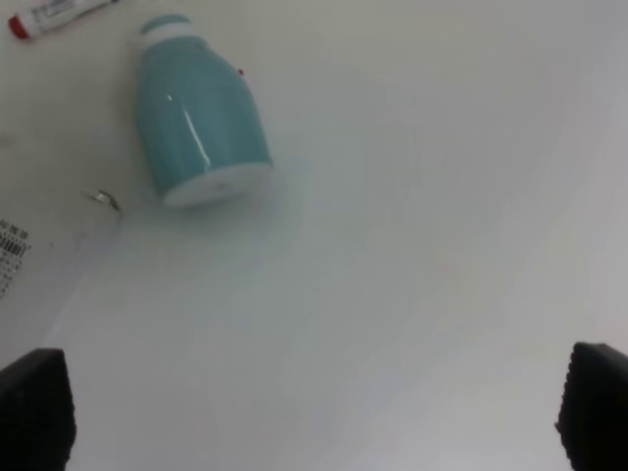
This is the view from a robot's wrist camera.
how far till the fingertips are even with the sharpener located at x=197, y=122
0.186 m
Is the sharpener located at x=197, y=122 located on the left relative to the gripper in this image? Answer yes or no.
yes
